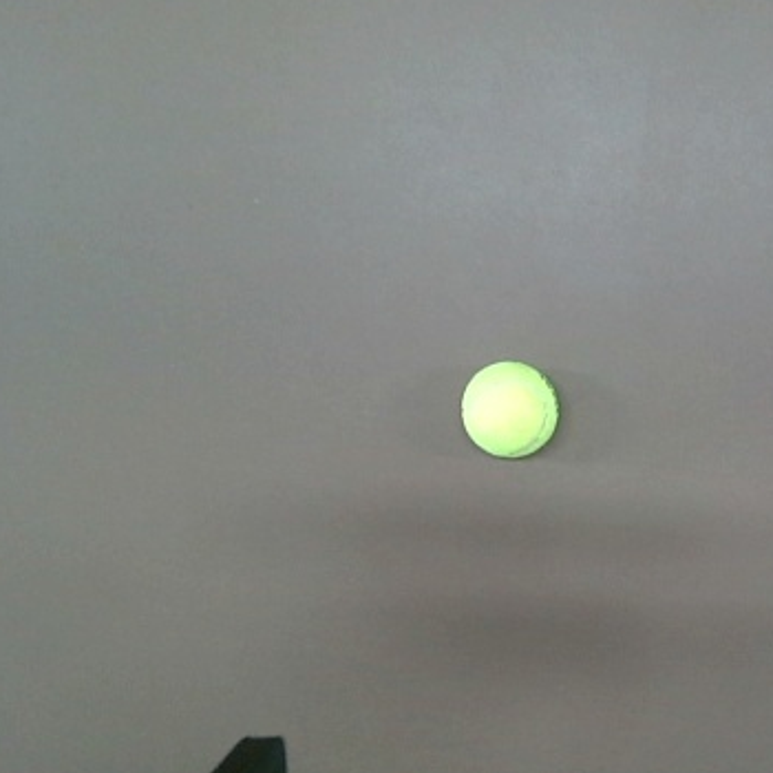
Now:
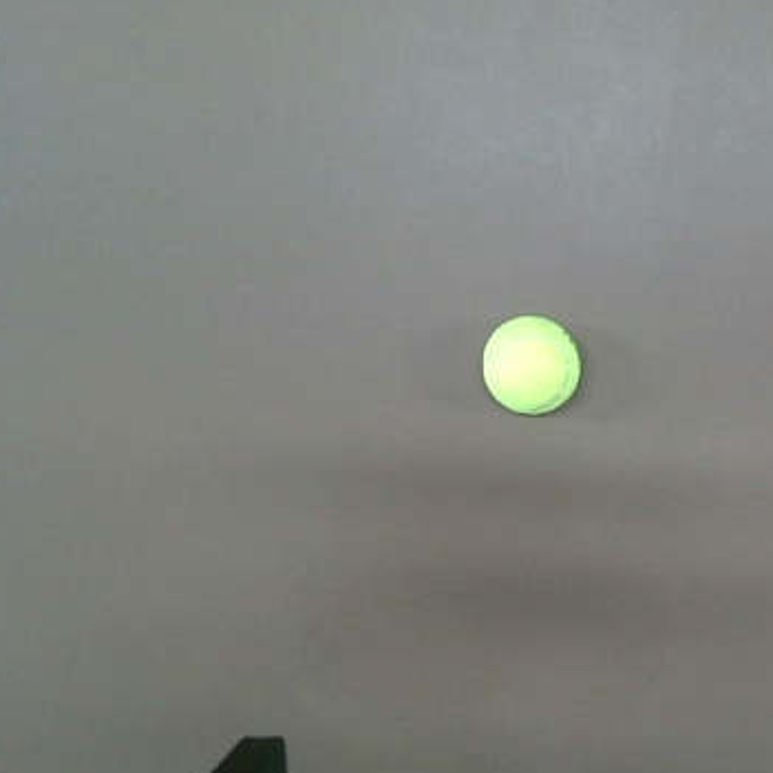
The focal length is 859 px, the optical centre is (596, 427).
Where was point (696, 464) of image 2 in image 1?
[676, 504]
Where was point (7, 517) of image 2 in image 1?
out of view
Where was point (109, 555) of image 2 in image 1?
[95, 607]
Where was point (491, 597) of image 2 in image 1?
[476, 640]
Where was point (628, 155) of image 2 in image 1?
[600, 204]
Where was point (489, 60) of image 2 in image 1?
[463, 116]
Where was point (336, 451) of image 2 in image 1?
[320, 498]
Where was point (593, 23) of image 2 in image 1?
[563, 79]
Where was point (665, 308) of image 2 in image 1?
[641, 350]
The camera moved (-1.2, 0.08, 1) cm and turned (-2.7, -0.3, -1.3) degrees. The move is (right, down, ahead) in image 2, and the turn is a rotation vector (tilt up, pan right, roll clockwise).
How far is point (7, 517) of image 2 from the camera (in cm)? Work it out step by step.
In image 1: out of view, so can't triangulate
Depth ≈ 63.0 cm
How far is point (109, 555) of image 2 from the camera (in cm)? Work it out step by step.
In image 1: (95, 607)
Lens distortion: small
Without the rotation = (95, 607) rotated by (2.7, 0.3, 1.3) degrees = (102, 553)
Parallax in x = 102 - 109 = -7 px, too small to triangulate
Depth ≈ 63.5 cm
